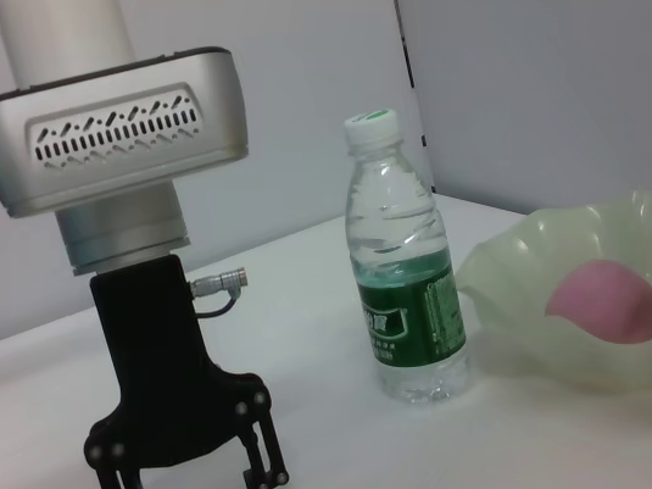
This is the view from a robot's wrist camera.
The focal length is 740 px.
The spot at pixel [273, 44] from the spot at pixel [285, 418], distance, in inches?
Looks like 19.1 in.
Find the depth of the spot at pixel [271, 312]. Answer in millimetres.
The depth is 660 mm.
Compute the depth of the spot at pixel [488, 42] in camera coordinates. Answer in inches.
Around 28.6 in.
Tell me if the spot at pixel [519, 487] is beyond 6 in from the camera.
Yes.
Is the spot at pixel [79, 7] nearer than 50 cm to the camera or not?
Yes.
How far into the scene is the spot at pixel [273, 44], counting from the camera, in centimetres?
I'd say 82.7 cm.
